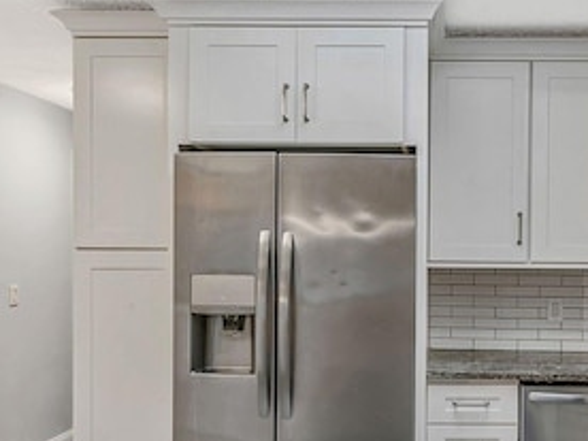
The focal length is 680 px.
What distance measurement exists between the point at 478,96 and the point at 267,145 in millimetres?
997

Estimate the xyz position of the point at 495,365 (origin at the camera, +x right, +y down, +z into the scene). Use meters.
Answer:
(0.86, 0.62, 2.81)

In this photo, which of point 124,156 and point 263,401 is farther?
point 124,156

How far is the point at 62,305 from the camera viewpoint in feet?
16.8

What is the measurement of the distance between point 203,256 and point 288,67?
79 cm

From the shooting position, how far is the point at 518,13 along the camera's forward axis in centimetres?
274

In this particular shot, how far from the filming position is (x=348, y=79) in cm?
267

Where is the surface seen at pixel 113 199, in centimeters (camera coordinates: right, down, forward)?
(-71, -8, 306)

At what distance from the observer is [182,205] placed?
2.69 metres

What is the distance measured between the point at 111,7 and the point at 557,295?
2.33m

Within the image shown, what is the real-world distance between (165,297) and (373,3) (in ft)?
4.73

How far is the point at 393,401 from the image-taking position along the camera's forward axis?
250 cm

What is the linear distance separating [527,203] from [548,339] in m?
0.72

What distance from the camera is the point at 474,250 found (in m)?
2.99

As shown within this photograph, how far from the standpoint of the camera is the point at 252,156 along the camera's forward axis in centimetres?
264

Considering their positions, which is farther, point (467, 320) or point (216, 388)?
point (467, 320)

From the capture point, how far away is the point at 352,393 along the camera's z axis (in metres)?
2.53

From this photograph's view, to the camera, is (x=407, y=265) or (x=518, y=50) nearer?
(x=407, y=265)

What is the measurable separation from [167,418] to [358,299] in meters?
0.95

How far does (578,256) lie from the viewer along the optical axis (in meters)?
2.90

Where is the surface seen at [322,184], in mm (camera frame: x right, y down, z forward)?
(116, -131, 2575)
